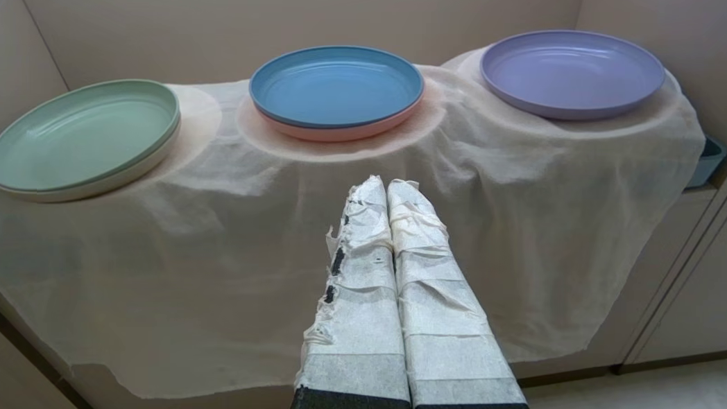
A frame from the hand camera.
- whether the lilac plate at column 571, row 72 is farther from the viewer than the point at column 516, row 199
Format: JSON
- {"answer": true}
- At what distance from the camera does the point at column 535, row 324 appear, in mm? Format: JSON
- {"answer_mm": 544}
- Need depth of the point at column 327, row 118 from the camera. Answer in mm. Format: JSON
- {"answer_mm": 490}
